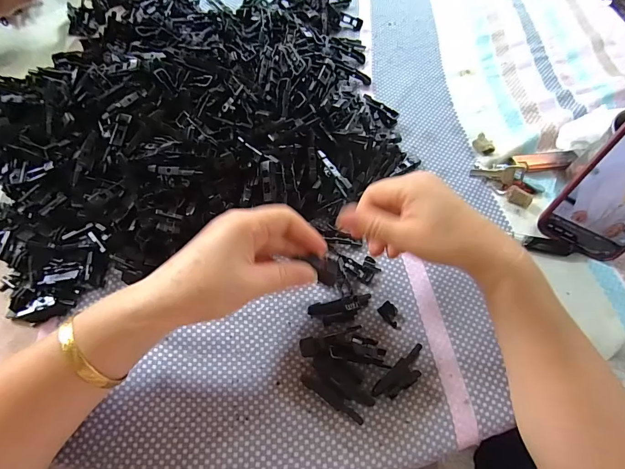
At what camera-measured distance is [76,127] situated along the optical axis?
0.347 m

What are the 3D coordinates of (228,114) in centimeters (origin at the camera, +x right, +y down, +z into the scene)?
(-8.5, -12.2, 36.3)

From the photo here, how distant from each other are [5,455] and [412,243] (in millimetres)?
282

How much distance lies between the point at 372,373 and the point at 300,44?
388 mm

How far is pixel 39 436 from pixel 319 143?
315 millimetres

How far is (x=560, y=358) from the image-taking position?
24.0cm

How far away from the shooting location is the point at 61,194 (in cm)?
34.2

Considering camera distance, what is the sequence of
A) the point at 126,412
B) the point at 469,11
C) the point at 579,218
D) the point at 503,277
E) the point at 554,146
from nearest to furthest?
1. the point at 503,277
2. the point at 126,412
3. the point at 579,218
4. the point at 554,146
5. the point at 469,11

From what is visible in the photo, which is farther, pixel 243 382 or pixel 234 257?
pixel 243 382

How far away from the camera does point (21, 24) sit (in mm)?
511

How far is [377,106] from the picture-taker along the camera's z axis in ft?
1.421

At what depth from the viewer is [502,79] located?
0.498 metres

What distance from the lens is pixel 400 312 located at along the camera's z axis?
317mm

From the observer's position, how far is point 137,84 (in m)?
0.365

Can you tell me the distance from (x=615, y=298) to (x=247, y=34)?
47.5 centimetres

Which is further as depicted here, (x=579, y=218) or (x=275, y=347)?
(x=579, y=218)

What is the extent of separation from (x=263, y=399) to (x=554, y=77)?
1.856ft

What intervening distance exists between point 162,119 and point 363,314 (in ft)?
0.879

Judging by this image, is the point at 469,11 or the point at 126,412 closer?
the point at 126,412

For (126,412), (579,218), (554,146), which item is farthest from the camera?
(554,146)

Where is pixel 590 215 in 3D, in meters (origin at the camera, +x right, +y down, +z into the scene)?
(0.261, -0.018, 0.334)

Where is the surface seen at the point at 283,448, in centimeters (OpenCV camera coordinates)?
(-2.1, 15.7, 26.1)

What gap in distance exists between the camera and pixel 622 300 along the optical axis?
334mm
